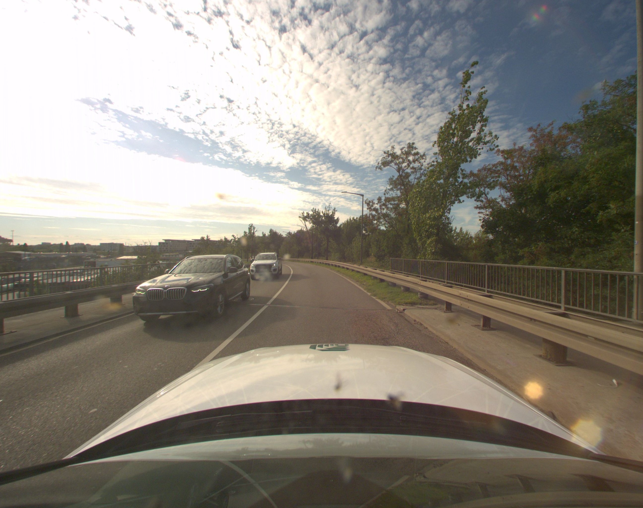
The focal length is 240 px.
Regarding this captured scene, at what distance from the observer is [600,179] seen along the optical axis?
240 inches

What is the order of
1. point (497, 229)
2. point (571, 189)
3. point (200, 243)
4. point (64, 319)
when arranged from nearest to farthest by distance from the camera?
1. point (64, 319)
2. point (571, 189)
3. point (497, 229)
4. point (200, 243)

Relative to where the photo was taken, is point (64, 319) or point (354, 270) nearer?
point (64, 319)

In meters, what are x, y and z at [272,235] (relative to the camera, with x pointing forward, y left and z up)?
(78.69, 17.45, 5.58)

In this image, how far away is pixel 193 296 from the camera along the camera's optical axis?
18.1 feet

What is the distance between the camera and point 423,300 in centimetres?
683

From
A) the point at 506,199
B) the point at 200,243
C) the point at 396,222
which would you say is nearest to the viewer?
the point at 506,199

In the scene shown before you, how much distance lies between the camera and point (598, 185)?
7368 mm

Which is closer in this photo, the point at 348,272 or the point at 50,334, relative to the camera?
the point at 50,334

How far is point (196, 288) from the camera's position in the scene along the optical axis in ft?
16.9

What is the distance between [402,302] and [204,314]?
17.0ft

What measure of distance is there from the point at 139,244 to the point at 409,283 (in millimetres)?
22768

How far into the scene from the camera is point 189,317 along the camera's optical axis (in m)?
5.56

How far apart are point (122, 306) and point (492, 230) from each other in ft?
53.1

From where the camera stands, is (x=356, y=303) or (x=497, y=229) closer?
(x=356, y=303)

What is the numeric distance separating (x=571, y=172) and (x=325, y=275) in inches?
527

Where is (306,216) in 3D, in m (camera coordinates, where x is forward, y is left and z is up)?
(33.38, 2.68, 4.90)

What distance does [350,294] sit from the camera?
9.05m

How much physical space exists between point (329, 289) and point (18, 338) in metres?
8.45

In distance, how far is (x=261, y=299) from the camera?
883 centimetres

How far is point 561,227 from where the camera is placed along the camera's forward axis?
1008 centimetres

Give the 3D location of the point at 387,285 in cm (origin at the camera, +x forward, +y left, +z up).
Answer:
(959, -243, -130)

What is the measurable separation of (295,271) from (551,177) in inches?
723
